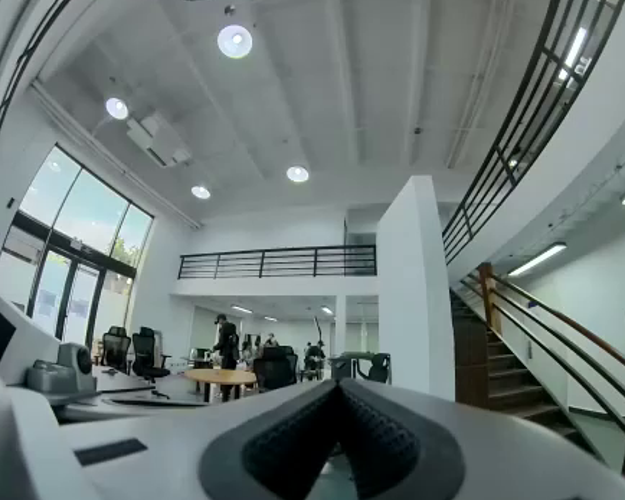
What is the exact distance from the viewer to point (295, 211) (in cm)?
666.9

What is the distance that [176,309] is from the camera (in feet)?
21.633

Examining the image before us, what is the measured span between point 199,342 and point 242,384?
6.459 metres

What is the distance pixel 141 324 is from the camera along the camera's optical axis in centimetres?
532.1

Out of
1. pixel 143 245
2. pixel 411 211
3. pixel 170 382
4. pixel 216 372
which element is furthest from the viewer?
pixel 143 245

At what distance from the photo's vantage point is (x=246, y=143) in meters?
5.658

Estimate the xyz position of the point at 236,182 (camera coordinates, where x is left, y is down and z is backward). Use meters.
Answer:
(2.498, -2.234, -6.991)

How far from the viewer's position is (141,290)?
217.68 inches

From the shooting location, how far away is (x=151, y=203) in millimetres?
6146

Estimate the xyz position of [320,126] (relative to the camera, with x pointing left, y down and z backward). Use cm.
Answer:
(-14.7, -317.9, -524.6)

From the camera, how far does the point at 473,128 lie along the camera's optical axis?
420.8 cm

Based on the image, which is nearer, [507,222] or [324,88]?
[507,222]

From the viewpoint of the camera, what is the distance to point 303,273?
5679 mm

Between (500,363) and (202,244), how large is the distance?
26.613 feet

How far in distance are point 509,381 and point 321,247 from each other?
484.1 cm

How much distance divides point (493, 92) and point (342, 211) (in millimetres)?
4888

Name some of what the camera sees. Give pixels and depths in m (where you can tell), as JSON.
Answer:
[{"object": "staircase", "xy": [522, 360], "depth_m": 1.496}, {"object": "round table", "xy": [221, 378]}]

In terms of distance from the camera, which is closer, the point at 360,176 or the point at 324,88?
the point at 324,88
